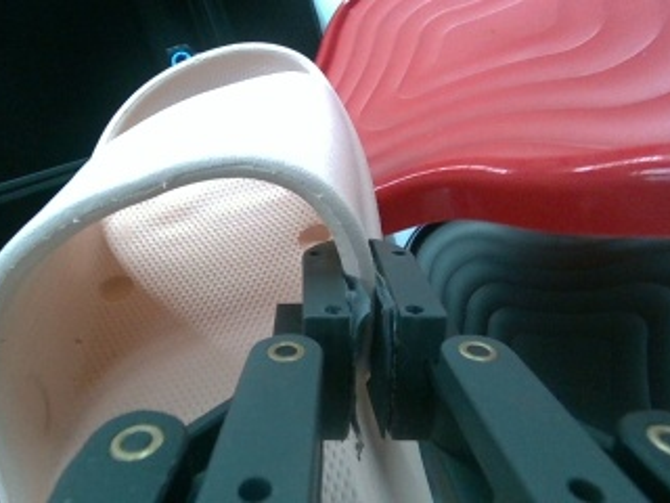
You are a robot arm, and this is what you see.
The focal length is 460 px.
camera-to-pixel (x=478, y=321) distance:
35.9 cm
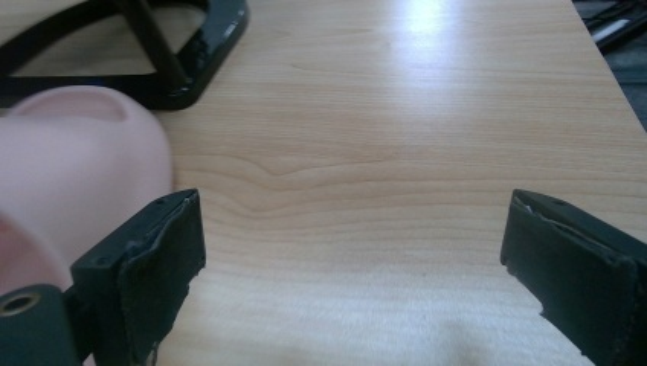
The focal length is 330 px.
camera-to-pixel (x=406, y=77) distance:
22.8 cm
